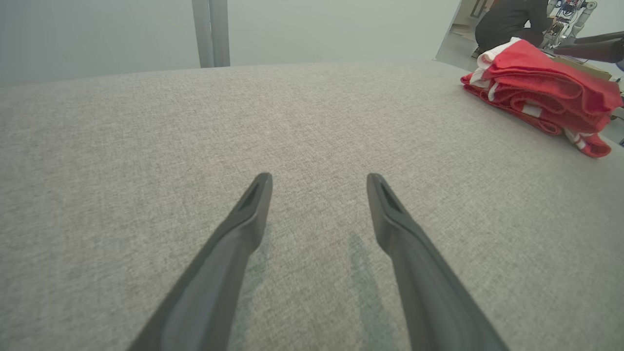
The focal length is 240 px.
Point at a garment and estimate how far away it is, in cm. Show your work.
Position in the image: (541, 87)
Edges: (530, 123), (562, 63)
Size in the image = √((562 - 530)² + (123 - 63)²) = 68 px
True size ≈ 7.3 cm
Depth = focal length × true size / size in the image = 240 × 7.3 / 68 = 25.8 cm
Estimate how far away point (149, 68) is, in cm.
49.9
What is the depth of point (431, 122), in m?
0.241
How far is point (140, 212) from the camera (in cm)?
11.2
